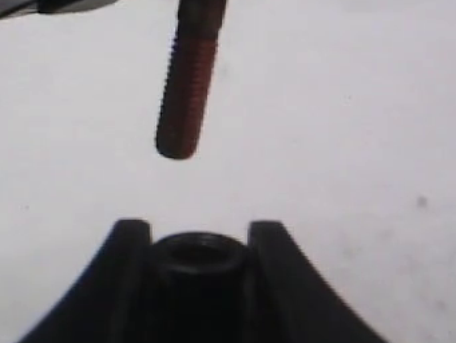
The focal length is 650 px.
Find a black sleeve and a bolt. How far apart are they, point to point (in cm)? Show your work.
Black sleeve: at (197, 320), depth ≈ 10.3 cm
Bolt: at (189, 83), depth ≈ 13.1 cm
Gap in the image plane ≈ 3.7 cm
Depth gap = 13.1 - 10.3 = 2.8 cm
Distance = sqrt(gap in the image plane^2 + depth gap^2) = sqrt(3.7^2 + 2.8^2) = 4.6 cm
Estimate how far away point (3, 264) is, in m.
0.38
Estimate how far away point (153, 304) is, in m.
0.11
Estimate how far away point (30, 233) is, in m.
0.40
